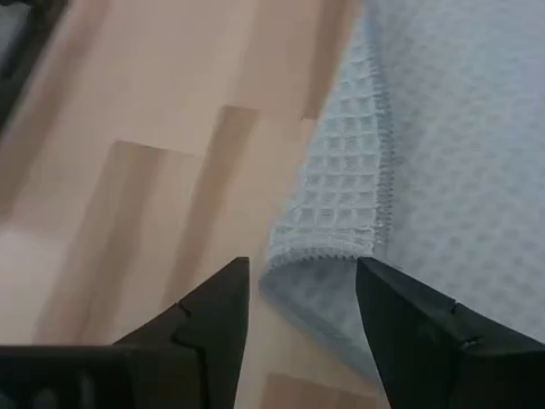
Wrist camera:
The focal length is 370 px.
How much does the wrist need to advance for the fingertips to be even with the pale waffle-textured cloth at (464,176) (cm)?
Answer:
Projected onto the approach axis, the distance from the fingertips to the pale waffle-textured cloth at (464,176) comes to 4.3 centimetres.
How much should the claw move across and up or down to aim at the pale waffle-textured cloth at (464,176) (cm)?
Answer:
In the wrist camera view, aligning the jaws with the pale waffle-textured cloth at (464,176) takes a move of 6.6 centimetres right and 1.6 centimetres up.
